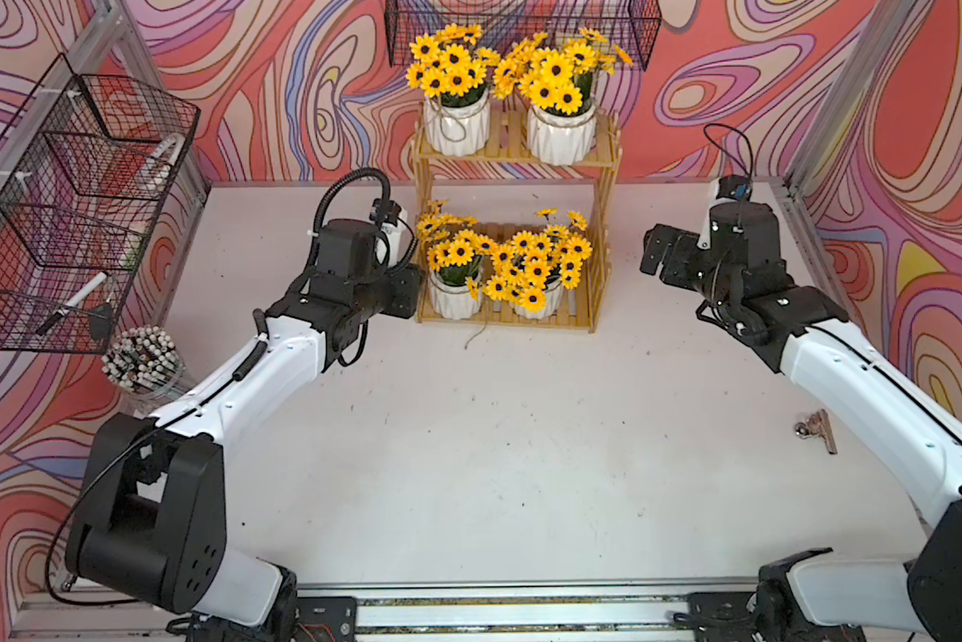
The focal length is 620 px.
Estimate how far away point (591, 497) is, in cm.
85.2
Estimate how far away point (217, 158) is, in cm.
121.5
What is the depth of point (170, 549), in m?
0.43
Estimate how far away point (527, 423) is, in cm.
92.0
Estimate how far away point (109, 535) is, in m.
0.44
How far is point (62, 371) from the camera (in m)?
0.86
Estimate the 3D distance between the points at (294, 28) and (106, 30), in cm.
27.2
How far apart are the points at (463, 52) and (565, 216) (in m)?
0.29
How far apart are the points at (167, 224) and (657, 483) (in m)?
0.94
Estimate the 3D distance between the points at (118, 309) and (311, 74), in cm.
52.5
